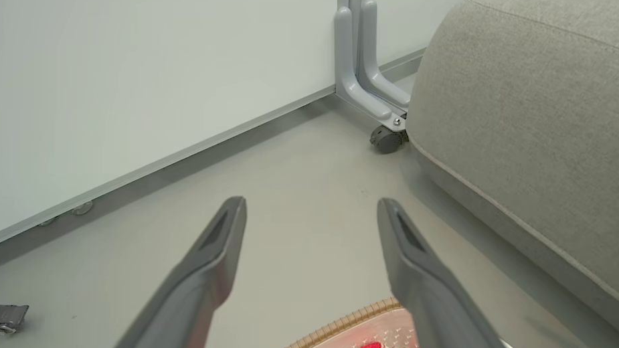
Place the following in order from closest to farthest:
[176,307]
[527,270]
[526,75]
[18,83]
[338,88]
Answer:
[176,307] < [526,75] < [18,83] < [527,270] < [338,88]

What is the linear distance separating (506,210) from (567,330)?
18.4 centimetres

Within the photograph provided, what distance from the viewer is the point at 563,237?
0.370 metres

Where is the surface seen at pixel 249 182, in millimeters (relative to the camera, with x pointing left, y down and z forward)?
(116, 17, 642)

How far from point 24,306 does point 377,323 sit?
1.601 ft

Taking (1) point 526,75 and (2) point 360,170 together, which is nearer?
(1) point 526,75

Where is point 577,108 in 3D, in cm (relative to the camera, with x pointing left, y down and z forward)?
(-25.8, -6.4, 31.6)

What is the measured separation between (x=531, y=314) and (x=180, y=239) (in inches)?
21.52

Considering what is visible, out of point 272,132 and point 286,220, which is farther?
point 272,132

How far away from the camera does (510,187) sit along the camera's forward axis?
0.406 meters

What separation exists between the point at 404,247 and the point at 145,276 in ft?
1.739

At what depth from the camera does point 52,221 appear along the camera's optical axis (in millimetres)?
595

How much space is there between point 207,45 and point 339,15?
0.267 m

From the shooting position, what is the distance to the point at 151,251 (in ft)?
1.769

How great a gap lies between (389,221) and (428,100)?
16.75 inches

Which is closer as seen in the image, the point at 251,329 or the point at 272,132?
the point at 251,329

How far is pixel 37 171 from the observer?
18.81 inches

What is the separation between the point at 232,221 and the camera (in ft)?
0.303

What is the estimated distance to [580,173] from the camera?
0.328 meters

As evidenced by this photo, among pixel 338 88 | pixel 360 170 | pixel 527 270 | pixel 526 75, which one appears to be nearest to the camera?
pixel 526 75

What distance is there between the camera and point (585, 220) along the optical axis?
13.35 inches

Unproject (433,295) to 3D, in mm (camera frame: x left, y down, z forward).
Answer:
(-27, 27, 71)

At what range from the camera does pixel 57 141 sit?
1.554 feet
